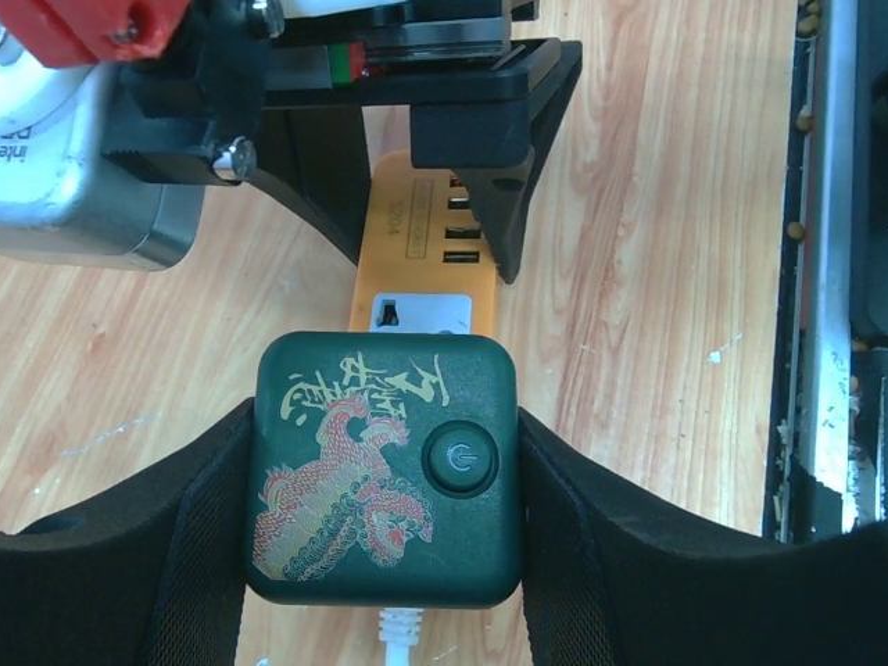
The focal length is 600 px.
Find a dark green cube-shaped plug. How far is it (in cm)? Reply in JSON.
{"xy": [385, 496], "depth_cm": 11.3}
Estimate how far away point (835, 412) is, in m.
0.20
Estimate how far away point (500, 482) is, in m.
0.11
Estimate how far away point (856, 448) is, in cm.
19.4
